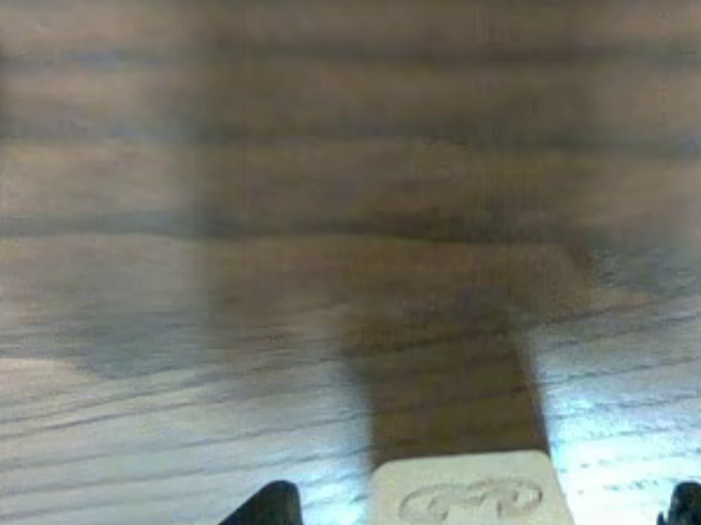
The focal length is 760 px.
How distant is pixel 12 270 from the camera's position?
12.5 centimetres

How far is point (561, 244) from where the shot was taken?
0.380 feet

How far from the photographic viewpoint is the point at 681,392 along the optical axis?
118mm

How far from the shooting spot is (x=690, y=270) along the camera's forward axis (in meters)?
0.11

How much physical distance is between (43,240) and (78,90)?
0.076 feet

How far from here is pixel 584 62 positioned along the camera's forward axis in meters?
0.11

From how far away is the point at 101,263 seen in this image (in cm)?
12.4

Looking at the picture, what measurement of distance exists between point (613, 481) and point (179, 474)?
0.231 ft

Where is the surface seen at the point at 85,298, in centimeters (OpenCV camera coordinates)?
(-4.0, 0.6, 12.5)

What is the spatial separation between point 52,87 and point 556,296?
3.22 inches

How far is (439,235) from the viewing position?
4.63 inches

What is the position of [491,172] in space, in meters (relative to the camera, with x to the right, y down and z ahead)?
(0.022, -0.014, 0.115)

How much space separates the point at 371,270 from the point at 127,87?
0.147 ft

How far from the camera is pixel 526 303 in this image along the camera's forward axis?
118mm

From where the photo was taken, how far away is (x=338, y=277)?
12.0cm

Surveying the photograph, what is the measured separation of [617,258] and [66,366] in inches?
3.45

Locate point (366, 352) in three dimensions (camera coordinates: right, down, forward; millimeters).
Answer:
(3, 14, 122)
